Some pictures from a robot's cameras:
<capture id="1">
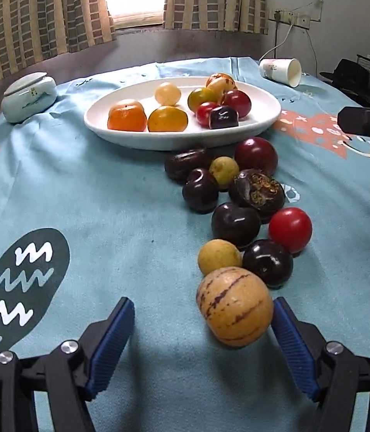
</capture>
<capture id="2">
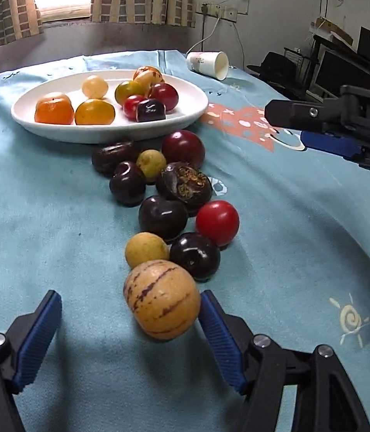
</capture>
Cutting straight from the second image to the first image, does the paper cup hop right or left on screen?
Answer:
right
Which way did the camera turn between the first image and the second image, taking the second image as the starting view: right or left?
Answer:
left
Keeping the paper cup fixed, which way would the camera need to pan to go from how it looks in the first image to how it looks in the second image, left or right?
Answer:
right
